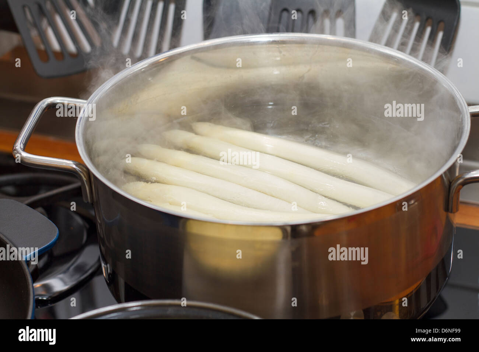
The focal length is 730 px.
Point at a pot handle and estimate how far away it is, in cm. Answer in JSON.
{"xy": [48, 160], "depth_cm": 40.9}
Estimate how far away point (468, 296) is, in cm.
43.2
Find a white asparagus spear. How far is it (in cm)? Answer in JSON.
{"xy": [281, 168], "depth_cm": 50.5}
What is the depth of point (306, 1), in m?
0.564
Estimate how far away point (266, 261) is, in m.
0.359
